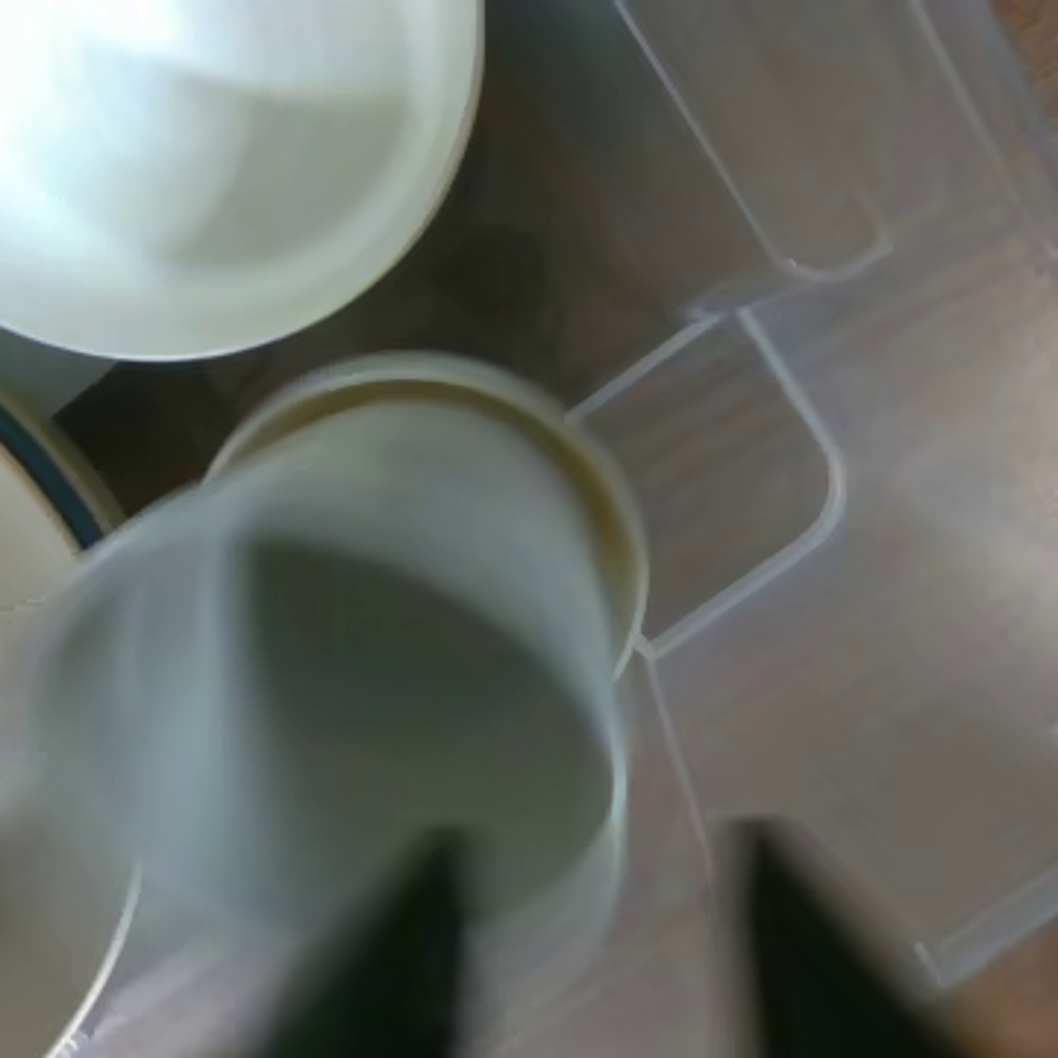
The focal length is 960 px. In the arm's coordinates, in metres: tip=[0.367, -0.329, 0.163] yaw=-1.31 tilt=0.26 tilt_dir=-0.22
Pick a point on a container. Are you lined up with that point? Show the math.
Container: pixel (759, 239)
Going straight down, the gripper lands at: (534, 516)
Gap right in the image: about 0.059 m
Gap up in the image: about 0.073 m
Image right, in the arm's axes = (cos(yaw), sin(yaw)) = (cos(-1.31), sin(-1.31)) = (0.258, -0.966)
Image up, in the arm's axes = (-sin(yaw), cos(yaw)) = (0.966, 0.258)
Move = gap right * image right + gap up * image up = 0.059 * (0.258, -0.966) + 0.073 * (0.966, 0.258) = (0.086, -0.038) m
Goal = tip + move = (0.367, -0.329) + (0.086, -0.038) = (0.453, -0.367) m
Length of the move = sqrt(0.086^2 + (-0.038)^2) = 0.094 m
Lined up (within 0.02 m)? 0.094 >= 0.02, so no
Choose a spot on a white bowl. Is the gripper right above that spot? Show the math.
White bowl: pixel (145, 171)
Going straight down, the gripper lands at: (534, 516)
Gap right in the image: about -0.084 m
Gap up in the image: about 0.082 m
Image right, in the arm's axes = (cos(yaw), sin(yaw)) = (cos(-1.31), sin(-1.31)) = (0.258, -0.966)
Image up, in the arm's axes = (-sin(yaw), cos(yaw)) = (0.966, 0.258)
Move = gap right * image right + gap up * image up = -0.084 * (0.258, -0.966) + 0.082 * (0.966, 0.258) = (0.058, 0.102) m
Goal = tip + move = (0.367, -0.329) + (0.058, 0.102) = (0.425, -0.227) m
Length of the move = sqrt(0.058^2 + 0.102^2) = 0.117 m
Lined up (within 0.02 m)? 0.117 >= 0.02, so no
